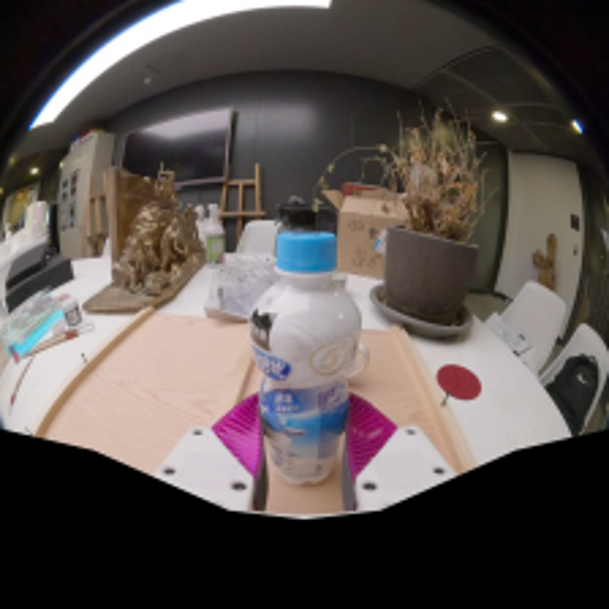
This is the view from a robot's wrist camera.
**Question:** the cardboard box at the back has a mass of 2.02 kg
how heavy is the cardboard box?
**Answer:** 2.02 kg

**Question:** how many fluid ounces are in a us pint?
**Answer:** there are 16 us fluid ounces in a us pint.

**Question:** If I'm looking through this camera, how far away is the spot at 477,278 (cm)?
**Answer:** 308.5

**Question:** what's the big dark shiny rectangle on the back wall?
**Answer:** a tv screen

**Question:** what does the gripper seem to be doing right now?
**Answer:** grasping a plastic bottle

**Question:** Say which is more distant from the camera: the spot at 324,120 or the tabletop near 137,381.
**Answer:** spot at 324,120

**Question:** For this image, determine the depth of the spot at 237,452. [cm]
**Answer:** 8.1

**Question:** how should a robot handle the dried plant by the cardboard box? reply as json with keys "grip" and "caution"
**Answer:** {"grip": "hold the pot, not the stems", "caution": "the dry stems look brittle, so move it slowly and keep it upright"}

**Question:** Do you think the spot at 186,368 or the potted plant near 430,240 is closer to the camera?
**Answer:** spot at 186,368

